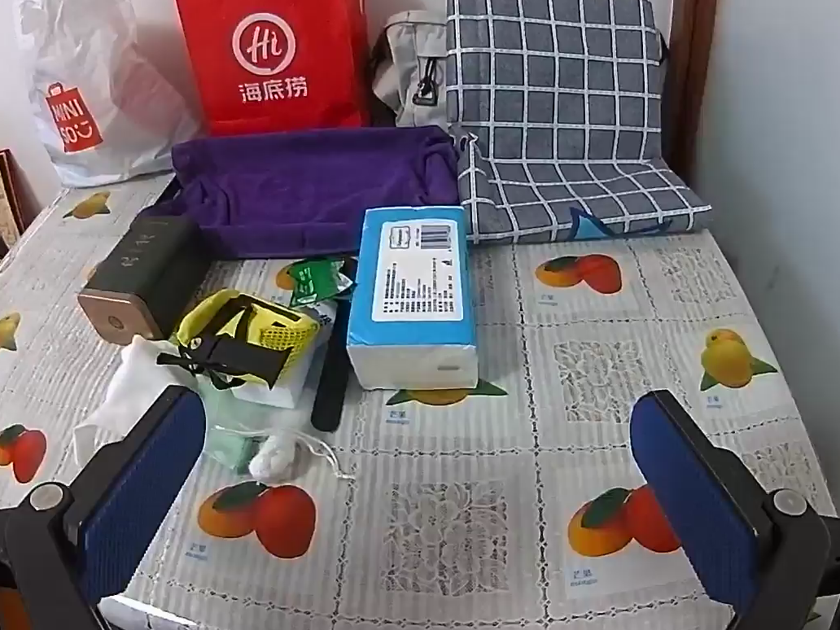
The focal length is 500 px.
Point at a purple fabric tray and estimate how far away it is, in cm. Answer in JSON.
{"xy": [292, 191], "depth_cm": 58.2}
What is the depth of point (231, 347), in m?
0.327
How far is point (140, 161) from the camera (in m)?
0.619
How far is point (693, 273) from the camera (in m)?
0.447
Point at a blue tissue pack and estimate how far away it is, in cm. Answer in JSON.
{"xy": [409, 317], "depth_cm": 34.9}
